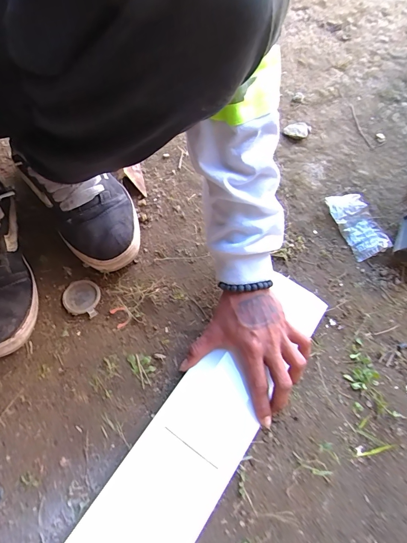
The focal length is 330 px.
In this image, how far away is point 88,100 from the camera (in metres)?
0.197

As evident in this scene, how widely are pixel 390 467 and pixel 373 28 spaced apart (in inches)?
35.27

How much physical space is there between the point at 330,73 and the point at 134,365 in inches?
26.27

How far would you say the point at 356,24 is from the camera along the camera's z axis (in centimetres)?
75.7

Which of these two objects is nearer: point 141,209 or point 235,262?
point 235,262

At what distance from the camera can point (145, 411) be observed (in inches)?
15.00

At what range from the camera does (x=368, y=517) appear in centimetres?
34.1

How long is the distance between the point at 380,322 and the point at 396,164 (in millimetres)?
279

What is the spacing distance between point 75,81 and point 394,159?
54.4 cm

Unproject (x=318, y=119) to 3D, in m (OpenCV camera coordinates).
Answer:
(0.210, -0.276, 0.596)

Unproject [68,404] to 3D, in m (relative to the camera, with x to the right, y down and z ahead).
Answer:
(-0.156, 0.154, 0.379)

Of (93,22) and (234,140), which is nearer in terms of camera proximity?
(93,22)

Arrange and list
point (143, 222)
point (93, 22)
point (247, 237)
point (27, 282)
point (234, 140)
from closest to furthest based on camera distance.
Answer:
point (93, 22) < point (234, 140) < point (247, 237) < point (27, 282) < point (143, 222)

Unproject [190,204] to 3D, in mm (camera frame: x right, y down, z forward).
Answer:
(-20, -105, 513)

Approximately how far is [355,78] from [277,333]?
1.923ft

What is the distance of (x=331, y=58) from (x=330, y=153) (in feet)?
0.982

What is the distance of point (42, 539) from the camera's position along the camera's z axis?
320 mm

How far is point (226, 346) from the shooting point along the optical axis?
379 millimetres

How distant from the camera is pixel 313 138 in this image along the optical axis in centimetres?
57.1

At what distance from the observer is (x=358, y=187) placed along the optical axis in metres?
0.517

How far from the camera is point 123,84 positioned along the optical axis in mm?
173

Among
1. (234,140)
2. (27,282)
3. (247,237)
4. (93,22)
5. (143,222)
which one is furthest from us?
(143,222)
